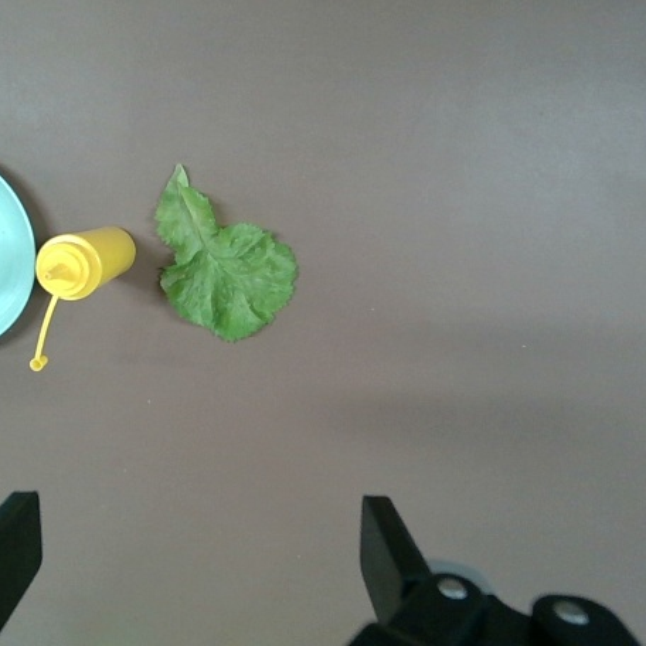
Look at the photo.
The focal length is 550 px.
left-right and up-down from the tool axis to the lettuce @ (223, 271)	left by 3 millimeters; up by 53 millimeters
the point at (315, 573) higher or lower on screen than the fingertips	lower
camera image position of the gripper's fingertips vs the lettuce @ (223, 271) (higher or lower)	lower
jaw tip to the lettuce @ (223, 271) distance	373 millimeters
